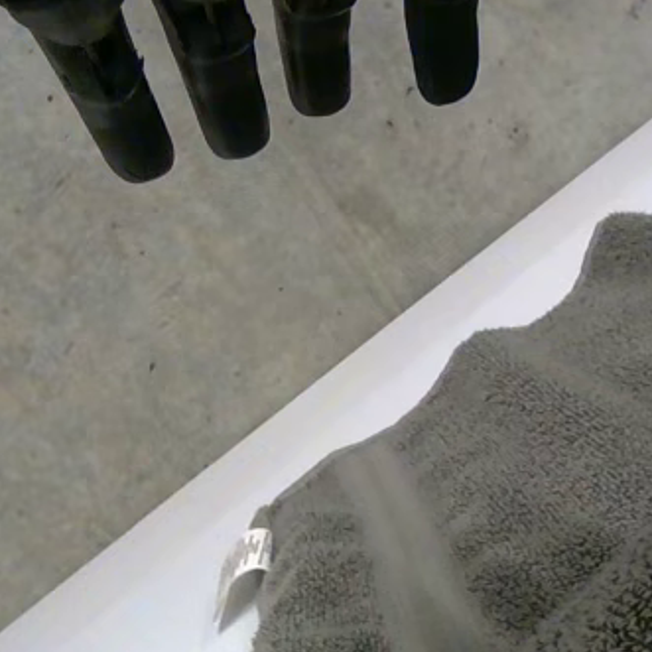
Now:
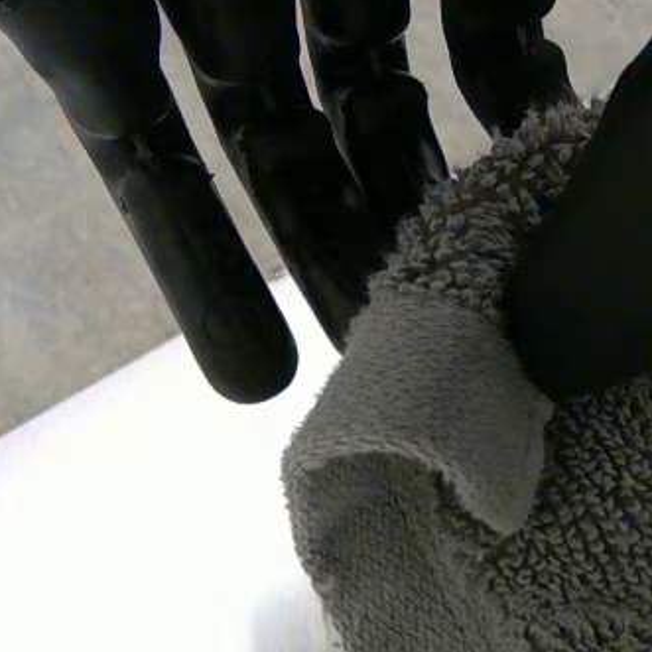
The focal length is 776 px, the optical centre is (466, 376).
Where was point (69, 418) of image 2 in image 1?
[15, 643]
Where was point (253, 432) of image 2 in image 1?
[154, 651]
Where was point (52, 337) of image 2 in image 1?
out of view
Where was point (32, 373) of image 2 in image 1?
out of view
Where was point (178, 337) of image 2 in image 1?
[109, 548]
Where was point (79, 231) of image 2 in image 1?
[8, 472]
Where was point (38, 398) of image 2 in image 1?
out of view
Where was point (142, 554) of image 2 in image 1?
out of view
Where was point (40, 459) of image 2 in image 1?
out of view
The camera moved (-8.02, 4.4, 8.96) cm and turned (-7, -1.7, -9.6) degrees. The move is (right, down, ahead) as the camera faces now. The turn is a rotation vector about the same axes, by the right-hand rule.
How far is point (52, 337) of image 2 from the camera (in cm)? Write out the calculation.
Match in image 1: out of view, so can't triangulate
Estimated depth ≈ 56.6 cm
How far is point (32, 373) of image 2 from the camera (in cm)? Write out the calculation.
Match in image 1: out of view, so can't triangulate
Estimated depth ≈ 56.8 cm
